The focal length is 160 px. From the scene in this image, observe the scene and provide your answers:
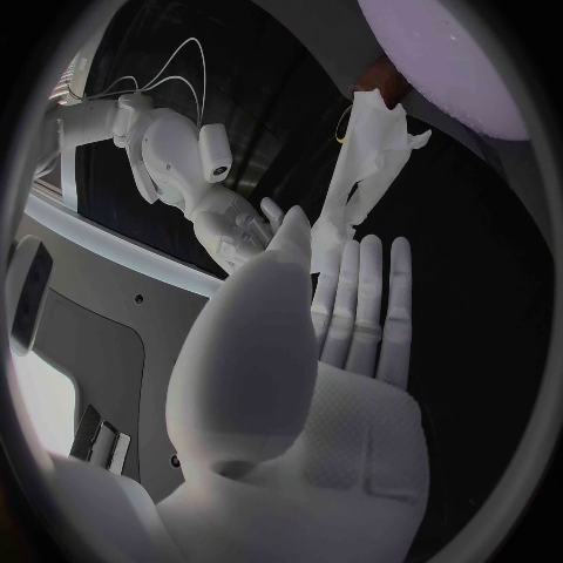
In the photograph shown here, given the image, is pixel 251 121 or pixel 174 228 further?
pixel 174 228

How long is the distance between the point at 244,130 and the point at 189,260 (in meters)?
1.043

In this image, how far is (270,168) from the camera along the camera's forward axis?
3.308 feet

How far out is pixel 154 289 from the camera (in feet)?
3.579

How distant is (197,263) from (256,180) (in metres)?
0.839

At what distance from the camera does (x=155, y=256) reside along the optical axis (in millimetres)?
1172

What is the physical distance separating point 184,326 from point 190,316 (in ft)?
0.306

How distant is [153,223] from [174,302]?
567 millimetres

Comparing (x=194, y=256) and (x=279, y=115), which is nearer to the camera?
(x=279, y=115)

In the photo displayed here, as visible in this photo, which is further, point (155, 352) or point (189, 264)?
point (189, 264)

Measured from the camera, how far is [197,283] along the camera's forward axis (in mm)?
1361

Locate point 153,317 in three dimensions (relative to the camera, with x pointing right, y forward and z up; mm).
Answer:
(-1045, 1017, -220)

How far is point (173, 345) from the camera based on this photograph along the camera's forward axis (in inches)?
41.62

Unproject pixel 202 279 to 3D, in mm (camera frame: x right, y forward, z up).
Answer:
(-767, 1396, 25)

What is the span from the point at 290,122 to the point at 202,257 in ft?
3.748

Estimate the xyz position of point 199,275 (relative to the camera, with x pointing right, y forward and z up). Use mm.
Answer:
(-792, 1394, 60)

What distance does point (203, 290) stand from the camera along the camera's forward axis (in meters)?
1.380

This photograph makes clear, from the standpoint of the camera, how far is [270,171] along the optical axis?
1017mm

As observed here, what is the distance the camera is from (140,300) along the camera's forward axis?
97.4cm

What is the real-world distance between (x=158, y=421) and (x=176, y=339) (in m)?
0.551

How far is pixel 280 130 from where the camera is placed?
82.6cm
